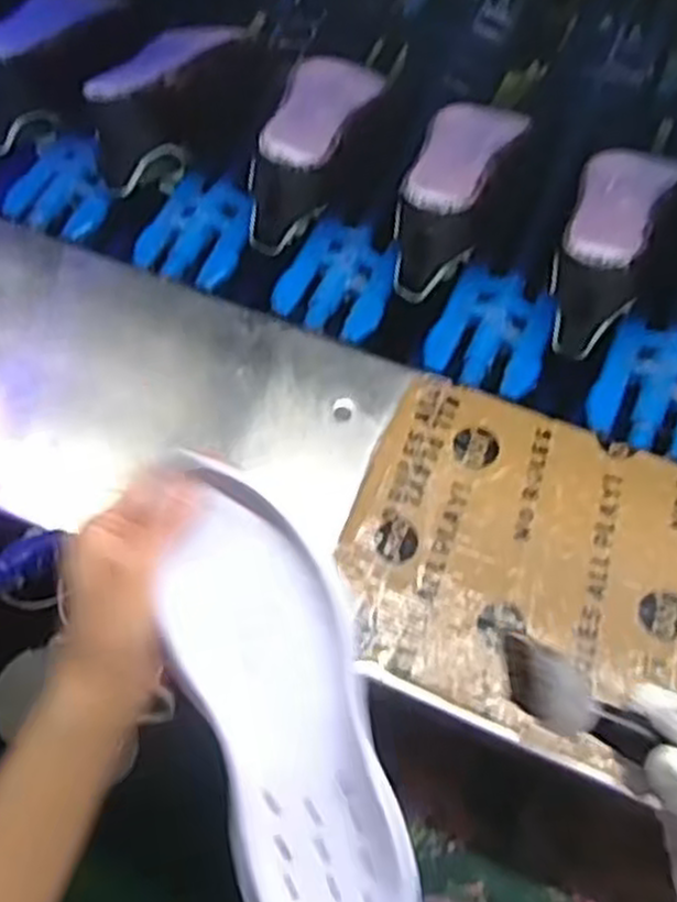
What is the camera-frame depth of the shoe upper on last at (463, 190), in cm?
72.5
